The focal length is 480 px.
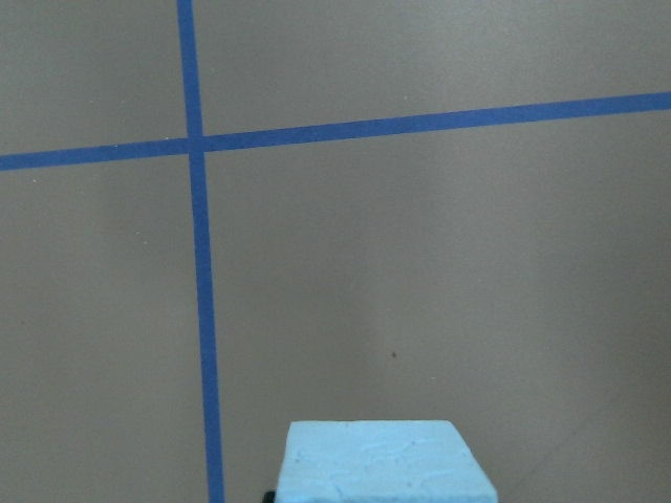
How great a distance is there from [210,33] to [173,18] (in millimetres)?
25

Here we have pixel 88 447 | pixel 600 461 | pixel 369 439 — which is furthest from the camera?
pixel 88 447

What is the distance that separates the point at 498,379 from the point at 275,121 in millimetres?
195

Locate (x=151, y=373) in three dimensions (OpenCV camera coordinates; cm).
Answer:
(-10.8, 7.3, 28.4)

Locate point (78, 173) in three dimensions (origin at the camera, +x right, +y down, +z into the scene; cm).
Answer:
(-15.6, -4.6, 29.3)

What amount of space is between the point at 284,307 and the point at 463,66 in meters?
0.17

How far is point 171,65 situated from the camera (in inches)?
11.44

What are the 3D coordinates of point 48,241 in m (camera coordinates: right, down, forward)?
(-0.174, -0.005, 0.293)

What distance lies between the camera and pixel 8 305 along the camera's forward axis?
293 mm

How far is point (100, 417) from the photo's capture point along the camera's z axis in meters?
0.29

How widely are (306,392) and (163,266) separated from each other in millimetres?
112

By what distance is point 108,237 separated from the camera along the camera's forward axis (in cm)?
29.0

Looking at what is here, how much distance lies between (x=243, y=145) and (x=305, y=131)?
0.04 meters

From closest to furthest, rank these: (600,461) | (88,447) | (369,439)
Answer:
(369,439)
(600,461)
(88,447)

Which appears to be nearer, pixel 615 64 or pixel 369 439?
pixel 369 439

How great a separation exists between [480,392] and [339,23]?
227 millimetres

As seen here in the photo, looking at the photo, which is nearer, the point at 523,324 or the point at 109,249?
the point at 523,324

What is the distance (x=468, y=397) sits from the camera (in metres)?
0.27

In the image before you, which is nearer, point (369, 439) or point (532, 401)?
point (369, 439)

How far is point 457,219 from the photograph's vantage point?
0.27 metres

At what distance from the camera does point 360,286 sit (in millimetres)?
277

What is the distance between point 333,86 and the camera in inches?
11.11

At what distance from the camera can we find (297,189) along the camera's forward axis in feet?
0.92
